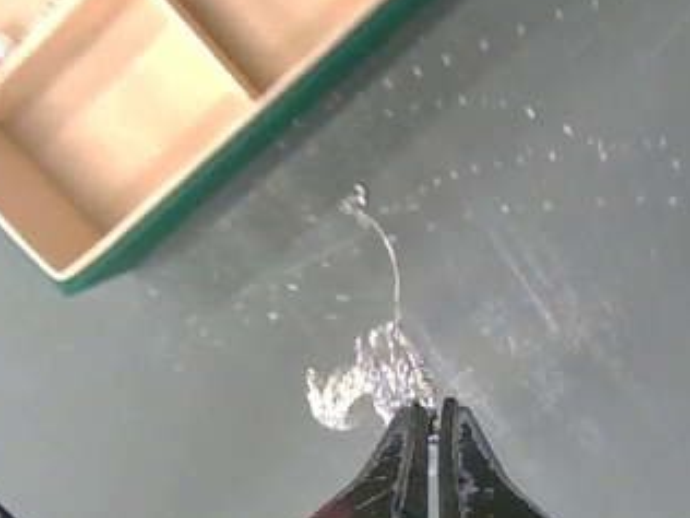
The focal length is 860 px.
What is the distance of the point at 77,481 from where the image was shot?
14.35 inches

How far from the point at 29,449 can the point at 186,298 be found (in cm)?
9.2

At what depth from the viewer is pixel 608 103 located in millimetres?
324

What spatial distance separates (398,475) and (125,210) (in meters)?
0.26

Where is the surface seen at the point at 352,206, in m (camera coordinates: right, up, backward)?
(0.004, 0.020, -0.339)

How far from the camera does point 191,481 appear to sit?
360mm

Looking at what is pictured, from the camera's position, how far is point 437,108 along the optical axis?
0.33 meters

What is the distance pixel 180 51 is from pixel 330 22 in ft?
0.19

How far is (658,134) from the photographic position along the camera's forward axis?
0.32 metres

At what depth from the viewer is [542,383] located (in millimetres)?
341

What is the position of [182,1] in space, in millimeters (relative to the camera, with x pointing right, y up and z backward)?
(-58, 94, -329)

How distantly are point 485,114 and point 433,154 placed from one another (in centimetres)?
2.5

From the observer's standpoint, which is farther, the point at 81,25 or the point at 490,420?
the point at 490,420

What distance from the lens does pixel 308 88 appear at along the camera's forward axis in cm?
29.8

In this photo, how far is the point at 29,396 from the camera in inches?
14.22

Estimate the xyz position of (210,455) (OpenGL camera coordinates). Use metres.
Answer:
(-0.054, -0.081, -0.358)

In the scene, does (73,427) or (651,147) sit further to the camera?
(73,427)

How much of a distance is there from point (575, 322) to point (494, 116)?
0.287ft

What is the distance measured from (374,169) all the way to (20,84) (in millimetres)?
129

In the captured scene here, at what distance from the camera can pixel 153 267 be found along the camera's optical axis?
0.35 metres
